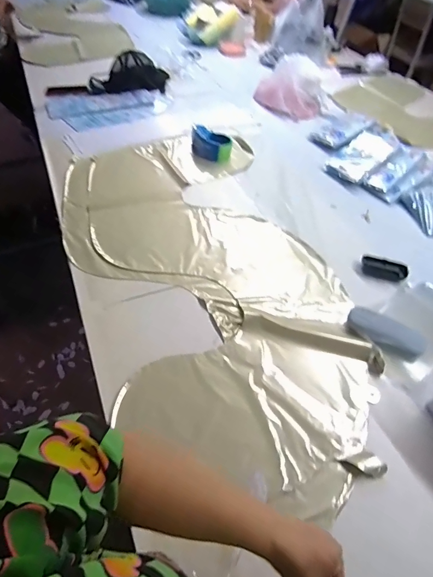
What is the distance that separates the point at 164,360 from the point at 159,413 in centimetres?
10.5

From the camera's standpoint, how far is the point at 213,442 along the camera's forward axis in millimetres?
636

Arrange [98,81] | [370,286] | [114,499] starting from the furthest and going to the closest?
1. [98,81]
2. [370,286]
3. [114,499]

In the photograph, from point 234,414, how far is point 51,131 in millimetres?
1187

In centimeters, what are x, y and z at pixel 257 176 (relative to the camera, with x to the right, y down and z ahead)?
(13.9, -38.0, 120.5)

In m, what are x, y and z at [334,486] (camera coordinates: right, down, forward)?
(0.189, 0.317, 0.599)

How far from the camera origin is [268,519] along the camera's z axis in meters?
0.378

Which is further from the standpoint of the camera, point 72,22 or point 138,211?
point 72,22

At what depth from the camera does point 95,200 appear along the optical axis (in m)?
1.049

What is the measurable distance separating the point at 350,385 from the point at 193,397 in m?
0.308

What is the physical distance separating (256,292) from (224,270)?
0.100 metres

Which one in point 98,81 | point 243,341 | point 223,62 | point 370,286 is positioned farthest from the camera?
point 223,62

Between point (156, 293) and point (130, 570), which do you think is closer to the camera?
point (130, 570)

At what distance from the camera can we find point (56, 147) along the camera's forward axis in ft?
3.973

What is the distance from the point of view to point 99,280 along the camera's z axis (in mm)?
837

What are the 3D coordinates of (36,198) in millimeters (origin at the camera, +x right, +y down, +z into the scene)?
(-956, -479, 1865)

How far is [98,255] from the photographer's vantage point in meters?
0.890

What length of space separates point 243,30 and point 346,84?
750 mm

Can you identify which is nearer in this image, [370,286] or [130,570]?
[130,570]

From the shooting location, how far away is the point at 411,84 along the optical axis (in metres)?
2.091

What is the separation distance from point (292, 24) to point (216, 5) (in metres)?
0.489

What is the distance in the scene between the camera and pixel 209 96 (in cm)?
167.0

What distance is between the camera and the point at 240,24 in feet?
6.988
